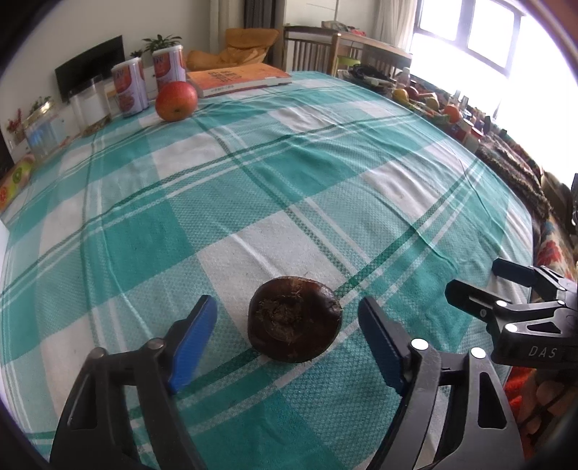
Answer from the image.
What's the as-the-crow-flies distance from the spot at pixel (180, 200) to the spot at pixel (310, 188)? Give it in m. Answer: About 0.117 m.
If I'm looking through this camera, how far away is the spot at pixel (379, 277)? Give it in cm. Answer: About 14.6 cm.
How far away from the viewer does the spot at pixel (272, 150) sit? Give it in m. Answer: About 0.231 m.
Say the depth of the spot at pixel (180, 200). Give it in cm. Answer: About 17.8 cm.
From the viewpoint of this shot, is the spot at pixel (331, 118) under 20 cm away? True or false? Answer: False.
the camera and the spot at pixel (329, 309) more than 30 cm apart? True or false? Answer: False.
